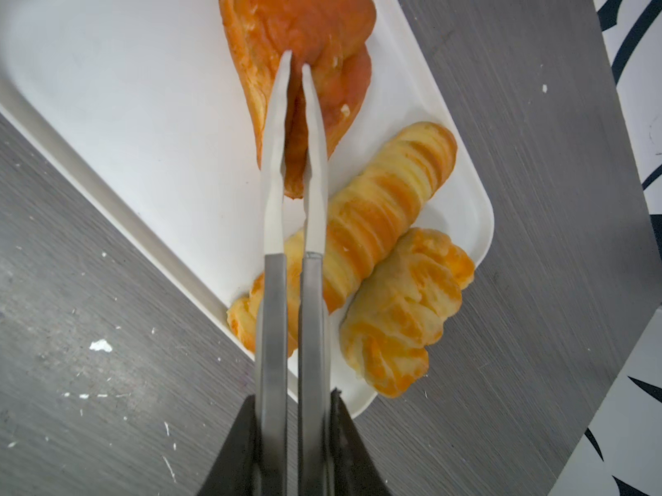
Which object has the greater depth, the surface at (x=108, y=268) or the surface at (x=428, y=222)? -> the surface at (x=428, y=222)
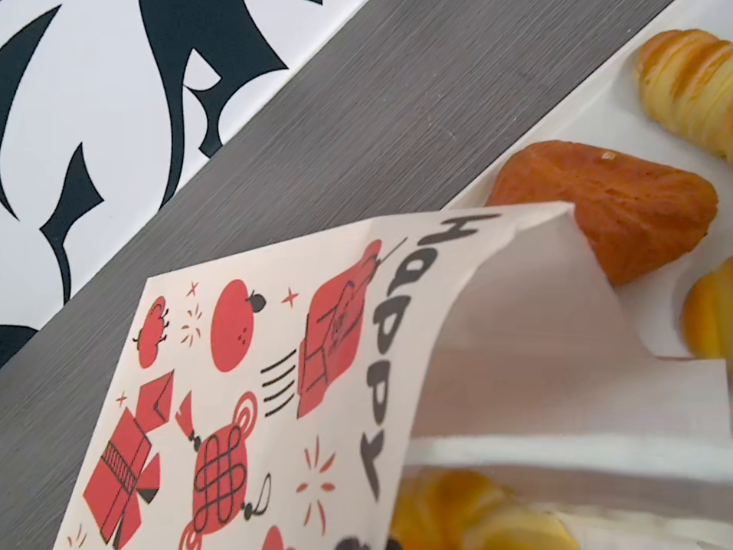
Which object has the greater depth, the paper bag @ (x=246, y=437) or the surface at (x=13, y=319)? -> the surface at (x=13, y=319)
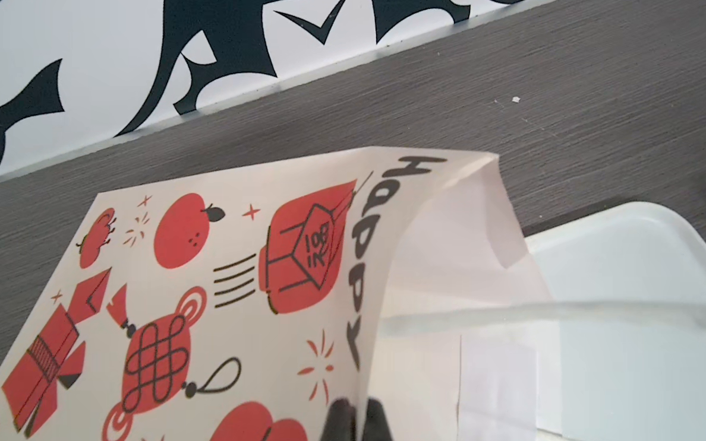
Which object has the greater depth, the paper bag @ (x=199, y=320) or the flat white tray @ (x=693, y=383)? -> the flat white tray
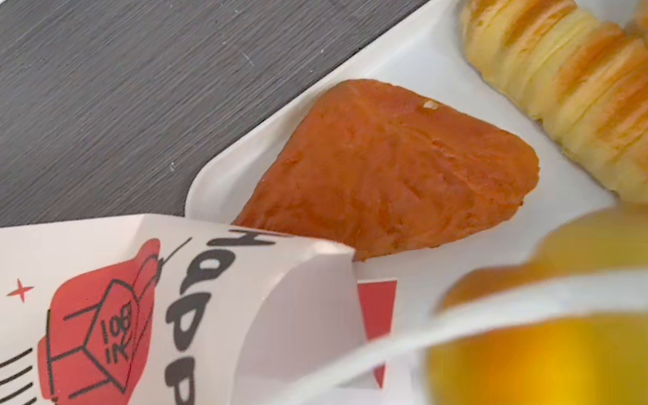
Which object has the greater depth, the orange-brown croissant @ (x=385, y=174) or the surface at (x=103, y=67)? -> the surface at (x=103, y=67)
